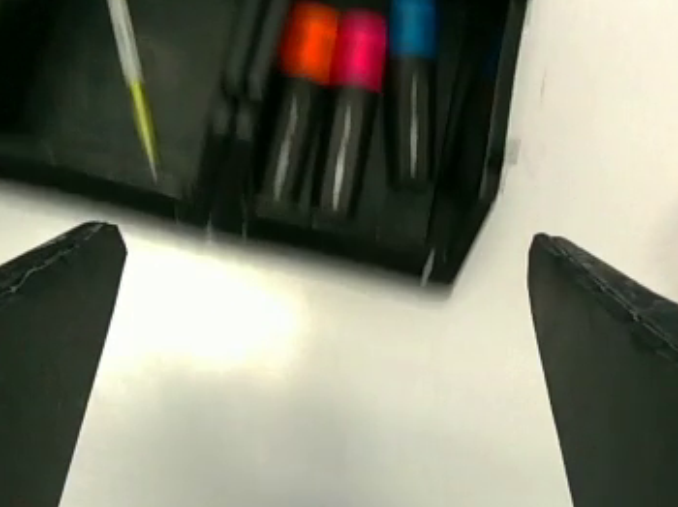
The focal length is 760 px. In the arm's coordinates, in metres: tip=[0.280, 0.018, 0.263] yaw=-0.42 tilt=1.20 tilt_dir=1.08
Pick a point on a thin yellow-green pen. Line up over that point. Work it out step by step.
Thin yellow-green pen: pixel (123, 39)
Where the gripper would land: (254, 343)
Error right in the image ≈ -0.078 m
Error up in the image ≈ 0.155 m
Image right, in the arm's axes = (cos(yaw), sin(yaw)) = (cos(-0.42), sin(-0.42)) = (0.913, -0.408)
Image up, in the arm's axes = (-sin(yaw), cos(yaw)) = (0.408, 0.913)
Move = error right × image right + error up × image up = -0.078 × (0.913, -0.408) + 0.155 × (0.408, 0.913) = (-0.008, 0.173) m
Goal = tip + move = (0.280, 0.018) + (-0.008, 0.173) = (0.272, 0.191) m
Length of the move = √((-0.008)² + 0.173²) = 0.173 m
Lined up before moving (within 0.02 m)? 0.173 ≥ 0.02, so no
